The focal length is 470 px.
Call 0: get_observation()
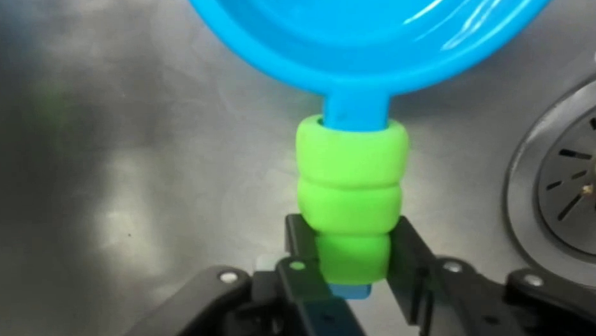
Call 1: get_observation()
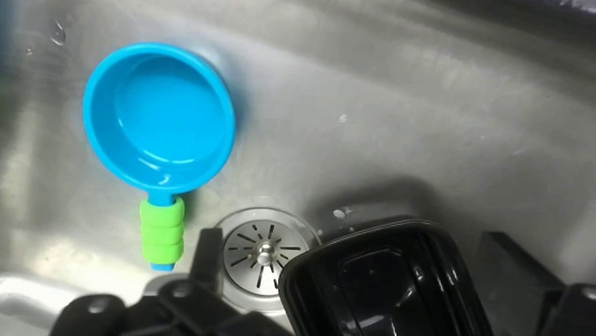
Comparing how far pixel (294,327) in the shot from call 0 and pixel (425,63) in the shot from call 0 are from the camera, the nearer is pixel (294,327) in the shot from call 0.
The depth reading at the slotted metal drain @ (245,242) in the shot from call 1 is 44.3 cm.
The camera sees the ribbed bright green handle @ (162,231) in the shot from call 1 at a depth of 39.1 cm.
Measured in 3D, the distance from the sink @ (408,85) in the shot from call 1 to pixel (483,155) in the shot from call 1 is 8.6 cm.
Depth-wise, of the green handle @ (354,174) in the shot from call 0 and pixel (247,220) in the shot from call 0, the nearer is the green handle @ (354,174) in the shot from call 0.
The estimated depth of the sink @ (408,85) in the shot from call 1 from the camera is 37.6 cm.
